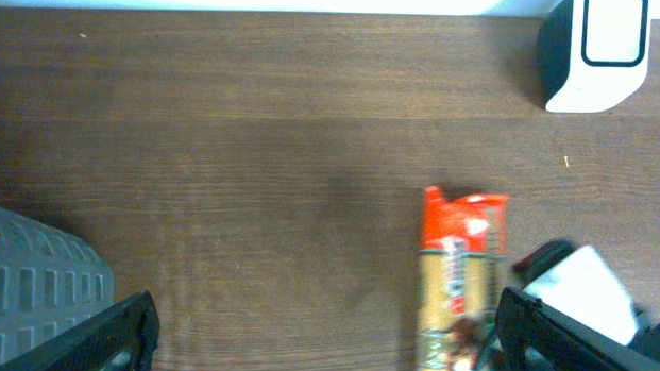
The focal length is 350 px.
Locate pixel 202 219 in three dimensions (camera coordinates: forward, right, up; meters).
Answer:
(0.363, -0.135, -0.036)

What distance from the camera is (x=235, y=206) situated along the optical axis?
1.212 ft

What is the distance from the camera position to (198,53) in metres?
0.413

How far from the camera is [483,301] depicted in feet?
1.141

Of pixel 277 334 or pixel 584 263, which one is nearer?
pixel 584 263

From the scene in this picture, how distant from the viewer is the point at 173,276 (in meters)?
0.346

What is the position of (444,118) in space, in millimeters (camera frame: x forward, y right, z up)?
(414, 138, 80)

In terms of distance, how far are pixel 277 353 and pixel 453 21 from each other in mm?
451

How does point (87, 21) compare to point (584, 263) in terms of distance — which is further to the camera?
point (87, 21)

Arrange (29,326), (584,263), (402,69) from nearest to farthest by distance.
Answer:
(29,326) → (584,263) → (402,69)

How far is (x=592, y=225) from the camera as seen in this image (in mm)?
393

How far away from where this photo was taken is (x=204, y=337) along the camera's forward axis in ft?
1.096

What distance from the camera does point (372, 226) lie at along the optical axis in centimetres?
37.4

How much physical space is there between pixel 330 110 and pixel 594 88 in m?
0.300

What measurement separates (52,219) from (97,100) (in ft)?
0.455

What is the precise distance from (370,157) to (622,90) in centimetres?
29.6

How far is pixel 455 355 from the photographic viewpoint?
1.109 feet

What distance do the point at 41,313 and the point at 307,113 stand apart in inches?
11.60

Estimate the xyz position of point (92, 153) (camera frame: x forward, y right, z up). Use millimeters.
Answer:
(373, -259, 35)

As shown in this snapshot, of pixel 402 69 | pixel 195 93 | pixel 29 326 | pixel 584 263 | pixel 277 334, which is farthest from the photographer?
pixel 402 69

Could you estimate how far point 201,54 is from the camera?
413mm

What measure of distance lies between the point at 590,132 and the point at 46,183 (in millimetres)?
630
